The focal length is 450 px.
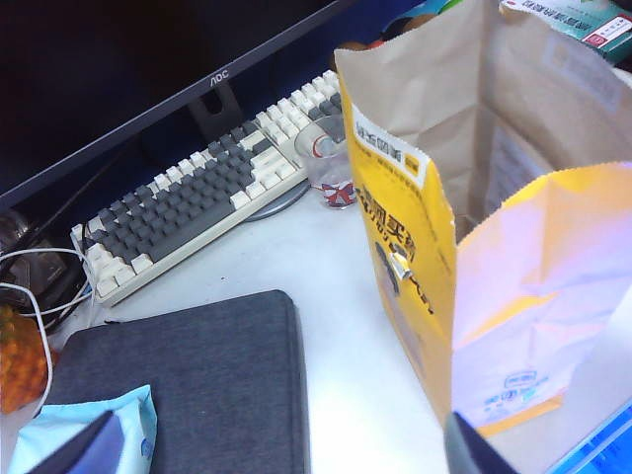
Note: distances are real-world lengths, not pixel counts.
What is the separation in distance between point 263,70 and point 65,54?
0.297m

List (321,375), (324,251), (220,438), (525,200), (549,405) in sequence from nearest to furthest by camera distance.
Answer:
(525,200), (549,405), (220,438), (321,375), (324,251)

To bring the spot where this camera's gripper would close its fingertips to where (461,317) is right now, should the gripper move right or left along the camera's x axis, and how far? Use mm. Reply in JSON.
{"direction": "right", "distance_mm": 71}

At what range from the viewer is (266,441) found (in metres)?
0.390

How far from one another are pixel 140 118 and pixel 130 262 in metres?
0.181

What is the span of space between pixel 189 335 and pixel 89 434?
0.417 metres

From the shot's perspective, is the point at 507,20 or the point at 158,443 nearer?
the point at 507,20

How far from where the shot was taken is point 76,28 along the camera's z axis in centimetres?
40.4

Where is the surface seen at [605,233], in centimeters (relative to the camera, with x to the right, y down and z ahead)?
(11.5, -0.2, 18.4)

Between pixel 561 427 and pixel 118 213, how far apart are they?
56.0 centimetres

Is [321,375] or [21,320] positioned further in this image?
[21,320]

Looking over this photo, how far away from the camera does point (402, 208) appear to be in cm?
21.3

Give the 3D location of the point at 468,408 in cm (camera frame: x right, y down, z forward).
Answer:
(9.5, 11.3, 29.8)

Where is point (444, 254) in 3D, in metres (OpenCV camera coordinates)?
(0.048, 0.006, 0.179)

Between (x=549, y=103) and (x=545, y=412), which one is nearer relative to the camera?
(x=549, y=103)

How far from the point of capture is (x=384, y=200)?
231mm

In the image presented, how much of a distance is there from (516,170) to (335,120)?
368mm

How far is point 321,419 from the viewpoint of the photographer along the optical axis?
16.32 inches

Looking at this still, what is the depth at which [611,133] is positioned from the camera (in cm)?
19.4

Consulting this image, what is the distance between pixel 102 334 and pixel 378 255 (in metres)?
0.378

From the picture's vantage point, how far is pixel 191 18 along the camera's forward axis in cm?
45.5

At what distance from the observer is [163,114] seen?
1.623 feet

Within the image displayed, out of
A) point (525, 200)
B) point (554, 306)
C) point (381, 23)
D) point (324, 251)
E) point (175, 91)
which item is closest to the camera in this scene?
point (525, 200)

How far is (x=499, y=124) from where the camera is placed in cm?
28.4

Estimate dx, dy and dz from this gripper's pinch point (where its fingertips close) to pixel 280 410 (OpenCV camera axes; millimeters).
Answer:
(-30, 117, 310)

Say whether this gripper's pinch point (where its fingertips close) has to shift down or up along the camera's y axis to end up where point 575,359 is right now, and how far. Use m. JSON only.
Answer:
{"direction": "down", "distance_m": 0.040}

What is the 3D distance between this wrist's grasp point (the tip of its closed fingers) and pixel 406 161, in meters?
0.123
